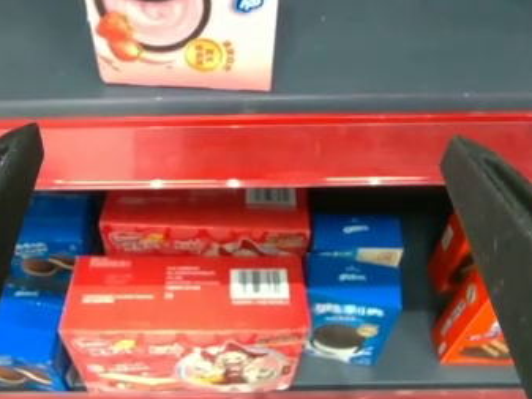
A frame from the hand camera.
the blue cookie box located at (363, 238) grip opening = 0.045 m
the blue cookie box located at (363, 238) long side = 0.088 m
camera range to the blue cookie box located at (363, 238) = 0.523 m
